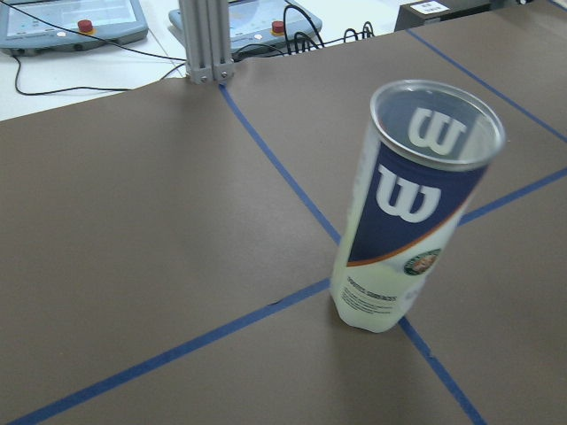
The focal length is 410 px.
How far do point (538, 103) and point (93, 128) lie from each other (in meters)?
0.65

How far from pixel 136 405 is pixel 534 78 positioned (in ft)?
2.44

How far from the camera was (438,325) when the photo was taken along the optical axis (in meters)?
0.38

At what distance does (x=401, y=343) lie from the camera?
1.202 ft

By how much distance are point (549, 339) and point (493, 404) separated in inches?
3.62

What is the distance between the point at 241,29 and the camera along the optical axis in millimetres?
892

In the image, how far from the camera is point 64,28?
84.9cm

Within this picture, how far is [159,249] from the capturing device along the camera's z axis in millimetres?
418

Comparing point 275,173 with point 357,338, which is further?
point 275,173

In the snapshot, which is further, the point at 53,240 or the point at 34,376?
the point at 53,240

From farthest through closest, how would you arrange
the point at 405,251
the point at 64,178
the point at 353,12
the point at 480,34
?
the point at 353,12
the point at 480,34
the point at 64,178
the point at 405,251

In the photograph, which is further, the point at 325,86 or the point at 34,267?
the point at 325,86

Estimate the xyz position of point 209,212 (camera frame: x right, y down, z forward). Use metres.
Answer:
(-0.082, -0.002, 0.454)

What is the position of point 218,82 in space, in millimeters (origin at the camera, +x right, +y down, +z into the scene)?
(-98, -197, 617)

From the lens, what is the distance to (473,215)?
18.60 inches

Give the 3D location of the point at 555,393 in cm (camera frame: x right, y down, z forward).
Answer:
(22.9, 15.2, 34.4)

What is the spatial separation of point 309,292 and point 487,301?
17.3 cm

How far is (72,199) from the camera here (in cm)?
45.4

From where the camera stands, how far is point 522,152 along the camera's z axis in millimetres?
550

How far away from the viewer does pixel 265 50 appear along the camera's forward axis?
853mm

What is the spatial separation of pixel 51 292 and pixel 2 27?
748 mm

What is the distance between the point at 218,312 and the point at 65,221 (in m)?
0.20

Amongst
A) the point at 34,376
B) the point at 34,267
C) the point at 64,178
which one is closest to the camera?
the point at 34,376
